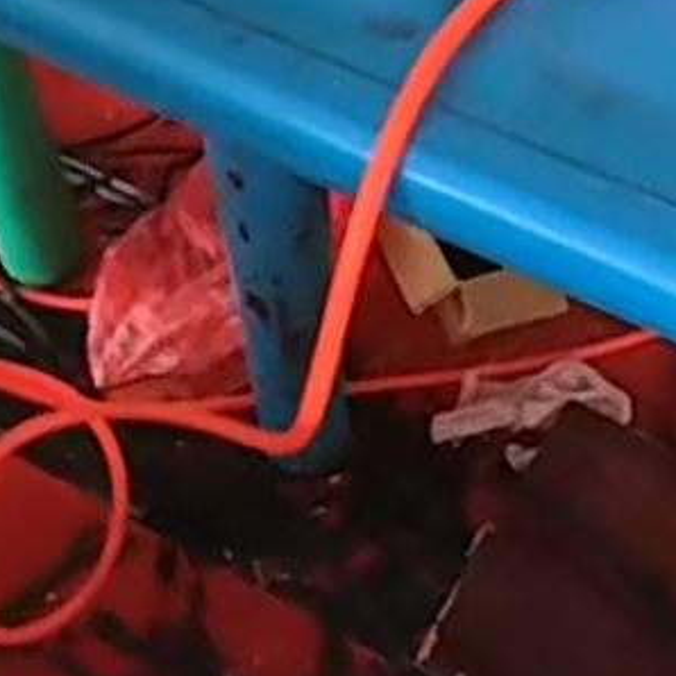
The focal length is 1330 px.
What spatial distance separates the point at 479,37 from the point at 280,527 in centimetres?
50.3

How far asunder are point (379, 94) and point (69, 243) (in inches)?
23.35

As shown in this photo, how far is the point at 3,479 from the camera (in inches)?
36.34

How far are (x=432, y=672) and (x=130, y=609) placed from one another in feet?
0.65

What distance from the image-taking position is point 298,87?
46.5cm

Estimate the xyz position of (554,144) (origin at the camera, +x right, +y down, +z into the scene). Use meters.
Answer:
(0.075, -0.067, 0.452)

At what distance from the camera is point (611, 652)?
0.85 m

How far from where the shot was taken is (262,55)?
1.544 ft

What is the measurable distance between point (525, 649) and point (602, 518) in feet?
0.35

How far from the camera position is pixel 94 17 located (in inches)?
19.13

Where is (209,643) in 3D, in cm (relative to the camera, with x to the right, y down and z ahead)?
(-8.0, 19.2, 86.7)

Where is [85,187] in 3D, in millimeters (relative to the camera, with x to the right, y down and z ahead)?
(-199, -120, 1066)

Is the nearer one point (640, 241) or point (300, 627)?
point (640, 241)

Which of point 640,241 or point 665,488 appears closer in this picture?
point 640,241

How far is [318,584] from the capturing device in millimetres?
893

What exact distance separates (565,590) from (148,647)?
10.66 inches

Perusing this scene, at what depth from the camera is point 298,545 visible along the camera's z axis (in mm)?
907

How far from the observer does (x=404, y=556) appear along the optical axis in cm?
90.5

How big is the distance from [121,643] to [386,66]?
0.51 metres

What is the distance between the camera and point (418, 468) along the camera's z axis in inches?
36.97
